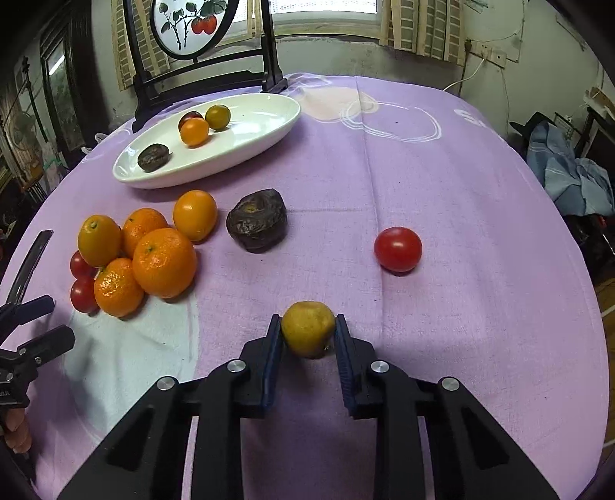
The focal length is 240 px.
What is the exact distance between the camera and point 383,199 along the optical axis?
18.5cm

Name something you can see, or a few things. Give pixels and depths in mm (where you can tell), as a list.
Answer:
- lone red tomato [398, 249]: 134 mm
- dark wooden stand [200, 77]
- dark fruit [256, 220]: 150 mm
- small yellow fruit [308, 329]: 107 mm

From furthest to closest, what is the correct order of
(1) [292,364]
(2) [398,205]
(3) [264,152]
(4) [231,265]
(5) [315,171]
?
(3) [264,152] → (5) [315,171] → (2) [398,205] → (4) [231,265] → (1) [292,364]

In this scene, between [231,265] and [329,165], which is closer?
[231,265]

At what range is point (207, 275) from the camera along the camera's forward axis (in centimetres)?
15.1

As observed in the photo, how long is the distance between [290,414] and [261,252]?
0.346ft

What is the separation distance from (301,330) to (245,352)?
0.097 ft

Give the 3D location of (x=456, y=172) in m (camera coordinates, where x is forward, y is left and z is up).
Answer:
(0.205, -0.158, 0.096)

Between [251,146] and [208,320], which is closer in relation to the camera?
[208,320]

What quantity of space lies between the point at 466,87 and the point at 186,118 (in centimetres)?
111.1

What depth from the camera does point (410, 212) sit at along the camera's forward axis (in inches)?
6.86

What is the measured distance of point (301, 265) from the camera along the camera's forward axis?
0.505 ft

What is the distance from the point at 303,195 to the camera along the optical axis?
0.637ft

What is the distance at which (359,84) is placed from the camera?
37.4 centimetres

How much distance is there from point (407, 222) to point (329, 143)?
0.14 meters

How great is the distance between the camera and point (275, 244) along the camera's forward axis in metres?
0.17

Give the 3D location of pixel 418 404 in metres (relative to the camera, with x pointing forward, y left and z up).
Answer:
(0.063, -0.037, -0.048)

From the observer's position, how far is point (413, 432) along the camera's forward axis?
4.7cm
